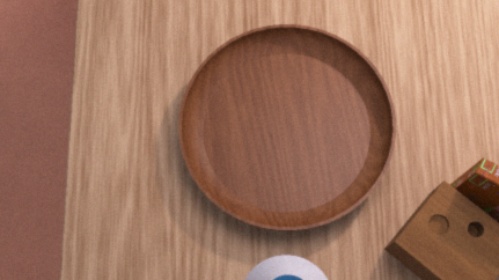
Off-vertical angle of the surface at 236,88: 90°
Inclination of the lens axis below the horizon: 72°
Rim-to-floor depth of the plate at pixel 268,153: 23 mm
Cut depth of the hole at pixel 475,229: 17 mm
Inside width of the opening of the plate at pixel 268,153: 206 mm
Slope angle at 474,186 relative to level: 90°
